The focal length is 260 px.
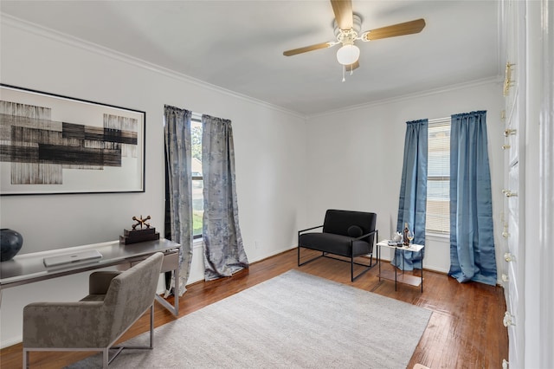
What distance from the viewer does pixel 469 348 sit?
2191 mm

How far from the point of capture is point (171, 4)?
2.01m

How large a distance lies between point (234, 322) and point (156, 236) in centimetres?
121

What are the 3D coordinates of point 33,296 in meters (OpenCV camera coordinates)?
(-2.13, 0.98, 2.31)

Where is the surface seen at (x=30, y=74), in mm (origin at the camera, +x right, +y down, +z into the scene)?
(-2131, -948, 2287)

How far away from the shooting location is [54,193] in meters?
2.40

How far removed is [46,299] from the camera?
7.75 ft

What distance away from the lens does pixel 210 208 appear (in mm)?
3695

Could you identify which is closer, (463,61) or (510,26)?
(510,26)

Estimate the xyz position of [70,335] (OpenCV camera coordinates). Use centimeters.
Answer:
(-127, 93, 163)

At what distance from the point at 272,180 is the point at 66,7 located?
3.37 metres

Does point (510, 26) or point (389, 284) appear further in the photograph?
point (389, 284)

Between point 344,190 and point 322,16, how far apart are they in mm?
3253

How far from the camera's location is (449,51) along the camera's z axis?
269 centimetres

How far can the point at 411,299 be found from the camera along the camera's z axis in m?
3.06

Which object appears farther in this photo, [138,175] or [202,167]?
[202,167]

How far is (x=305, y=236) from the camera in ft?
13.7

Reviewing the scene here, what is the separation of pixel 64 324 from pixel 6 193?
1.31 meters

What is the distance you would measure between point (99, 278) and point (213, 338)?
1.08 meters

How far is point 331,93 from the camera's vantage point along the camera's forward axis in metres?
4.02

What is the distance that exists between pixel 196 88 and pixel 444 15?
2.81 metres

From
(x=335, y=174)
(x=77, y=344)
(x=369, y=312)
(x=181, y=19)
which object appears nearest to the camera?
(x=77, y=344)

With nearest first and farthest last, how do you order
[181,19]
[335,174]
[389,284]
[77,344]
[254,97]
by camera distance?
[77,344], [181,19], [389,284], [254,97], [335,174]
